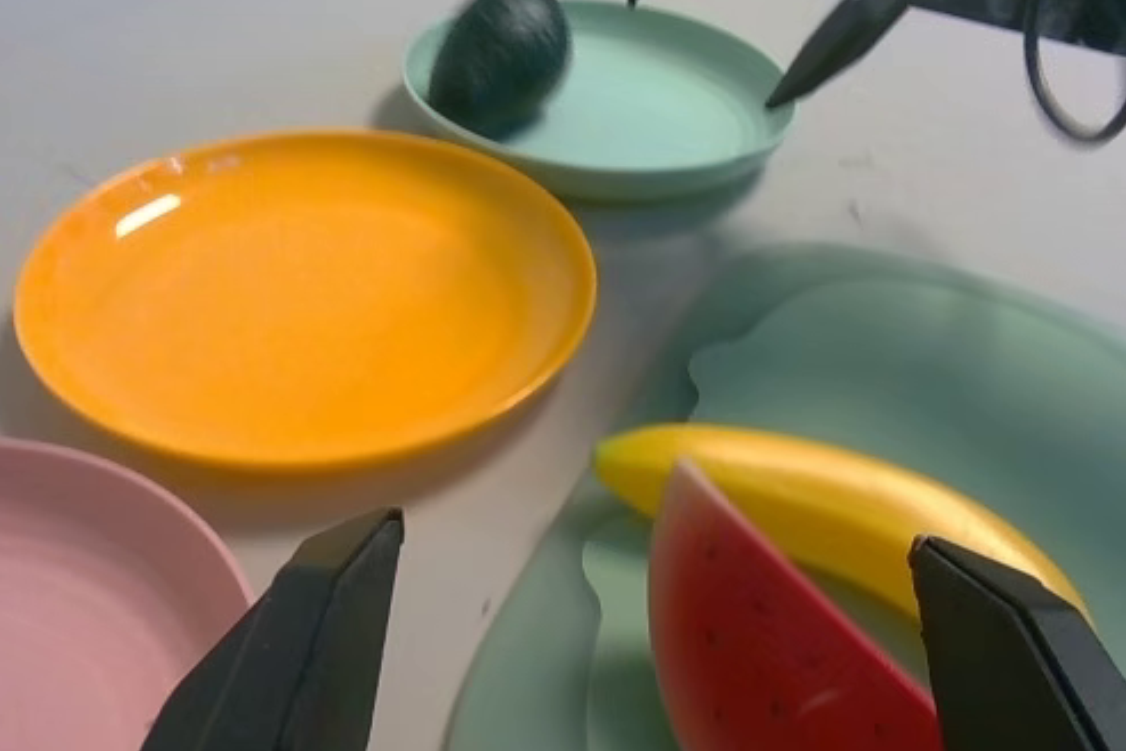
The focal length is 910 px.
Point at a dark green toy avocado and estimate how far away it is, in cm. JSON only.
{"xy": [499, 55], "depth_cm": 40.7}
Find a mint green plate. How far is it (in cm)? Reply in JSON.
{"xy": [649, 101], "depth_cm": 45.9}
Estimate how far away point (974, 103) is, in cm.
49.4
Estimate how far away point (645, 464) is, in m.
0.238
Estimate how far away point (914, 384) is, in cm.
32.3
